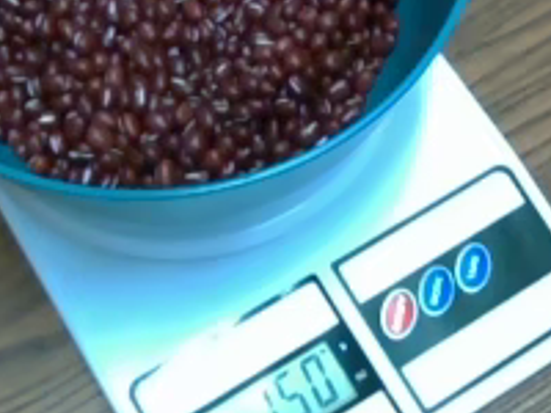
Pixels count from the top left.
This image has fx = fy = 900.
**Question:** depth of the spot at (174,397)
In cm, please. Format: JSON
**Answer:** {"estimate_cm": 26.9}

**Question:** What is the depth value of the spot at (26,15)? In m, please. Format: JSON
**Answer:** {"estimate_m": 0.271}

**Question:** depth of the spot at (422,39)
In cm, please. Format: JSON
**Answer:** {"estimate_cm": 24.0}

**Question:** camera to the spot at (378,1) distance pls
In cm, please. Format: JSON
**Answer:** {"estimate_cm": 27.9}

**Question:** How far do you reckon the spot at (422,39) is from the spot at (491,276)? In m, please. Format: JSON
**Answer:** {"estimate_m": 0.085}

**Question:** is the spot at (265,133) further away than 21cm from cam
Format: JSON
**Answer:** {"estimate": true}

